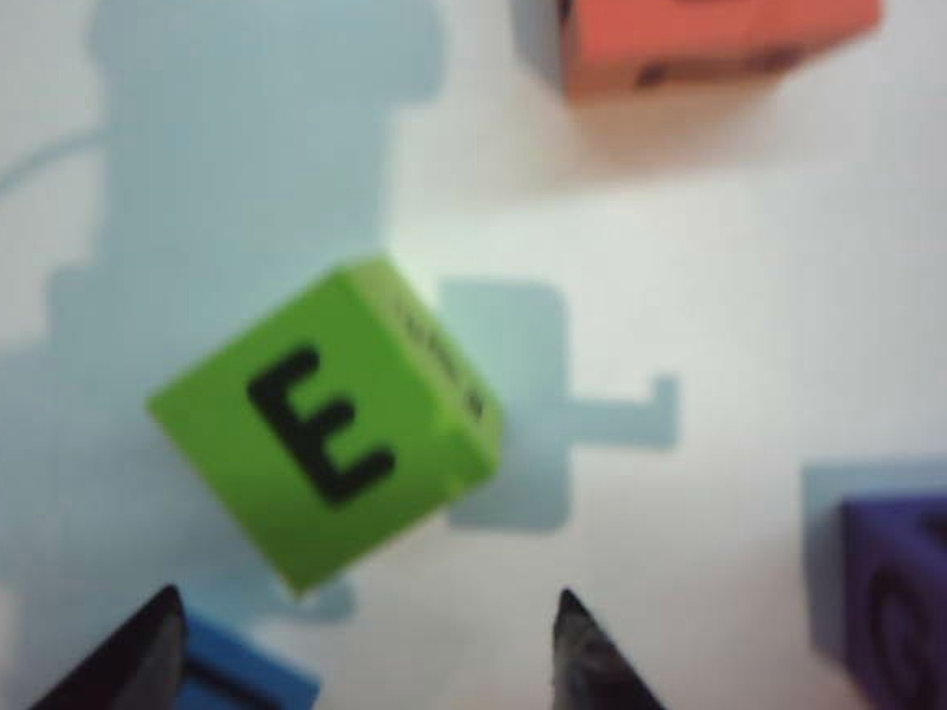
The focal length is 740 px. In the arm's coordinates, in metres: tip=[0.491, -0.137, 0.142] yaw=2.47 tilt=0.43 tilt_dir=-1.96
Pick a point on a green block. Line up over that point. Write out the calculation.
Green block: pixel (343, 420)
Going straight down, the gripper lands at: (419, 500)
Gap right in the image ≈ -0.014 m
Gap up in the image ≈ 0.014 m
Image right, in the arm's axes = (cos(yaw), sin(yaw)) = (cos(2.47), sin(2.47)) = (-0.783, 0.622)
Image up, in the arm's axes = (-sin(yaw), cos(yaw)) = (-0.622, -0.783)
Move = gap right × image right + gap up × image up = -0.014 × (-0.783, 0.622) + 0.014 × (-0.622, -0.783) = (0.002, -0.020) m
Target = tip + move = (0.491, -0.137) + (0.002, -0.020) = (0.493, -0.157) m
Distance to move = √(0.002² + (-0.020)²) = 0.02010 m
Lined up before the move (within 0.02 m)? 0.02010 ≥ 0.02, so no
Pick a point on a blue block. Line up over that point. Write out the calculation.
Blue block: pixel (231, 676)
Going straight down, the gripper lands at: (419, 500)
Gap right in the image ≈ -0.051 m
Gap up in the image ≈ -0.061 m
Image right, in the arm's axes = (cos(yaw), sin(yaw)) = (cos(2.47), sin(2.47)) = (-0.783, 0.622)
Image up, in the arm's axes = (-sin(yaw), cos(yaw)) = (-0.622, -0.783)
Move = gap right × image right + gap up × image up = -0.051 × (-0.783, 0.622) + (-0.061) × (-0.622, -0.783) = (0.078, 0.016) m
Target = tip + move = (0.491, -0.137) + (0.078, 0.016) = (0.569, -0.121) m
Distance to move = √(0.078² + 0.016²) = 0.080 m
Lined up before the move (within 0.02 m)? 0.080 ≥ 0.02, so no
